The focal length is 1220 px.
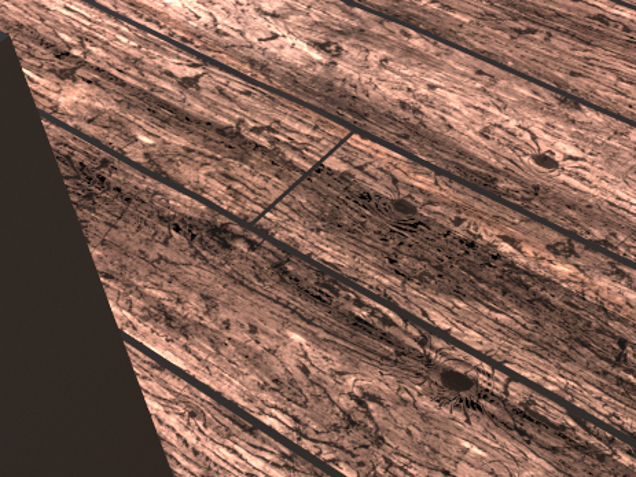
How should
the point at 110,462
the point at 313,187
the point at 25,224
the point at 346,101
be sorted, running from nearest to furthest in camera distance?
the point at 25,224, the point at 110,462, the point at 313,187, the point at 346,101

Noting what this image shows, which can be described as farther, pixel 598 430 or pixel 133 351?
pixel 133 351

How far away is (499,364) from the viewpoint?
4.33ft

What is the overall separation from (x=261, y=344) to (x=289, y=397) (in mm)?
76

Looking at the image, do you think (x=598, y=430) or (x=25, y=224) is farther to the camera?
(x=598, y=430)

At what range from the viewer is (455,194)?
147cm

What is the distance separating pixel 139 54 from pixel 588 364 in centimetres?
75

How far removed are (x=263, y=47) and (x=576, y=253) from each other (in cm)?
53

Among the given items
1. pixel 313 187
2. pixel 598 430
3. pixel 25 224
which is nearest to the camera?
pixel 25 224

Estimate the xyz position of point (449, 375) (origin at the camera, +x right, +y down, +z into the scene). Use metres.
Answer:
(0.14, 0.15, 1.31)

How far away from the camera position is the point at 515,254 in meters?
1.41

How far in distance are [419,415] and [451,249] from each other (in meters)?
0.22

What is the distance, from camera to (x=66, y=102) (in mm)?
1611

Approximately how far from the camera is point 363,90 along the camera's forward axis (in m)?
1.60

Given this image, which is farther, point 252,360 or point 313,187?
point 313,187

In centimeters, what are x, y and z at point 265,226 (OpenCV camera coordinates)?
(-6, -2, 146)

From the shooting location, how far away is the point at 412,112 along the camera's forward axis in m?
1.57

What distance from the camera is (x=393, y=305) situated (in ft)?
4.51

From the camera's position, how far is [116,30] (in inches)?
67.0

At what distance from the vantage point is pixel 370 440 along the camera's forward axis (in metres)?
1.27

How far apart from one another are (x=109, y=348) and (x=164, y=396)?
68cm

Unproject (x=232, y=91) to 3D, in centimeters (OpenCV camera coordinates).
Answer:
(-11, -20, 161)

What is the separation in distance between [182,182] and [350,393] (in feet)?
1.22
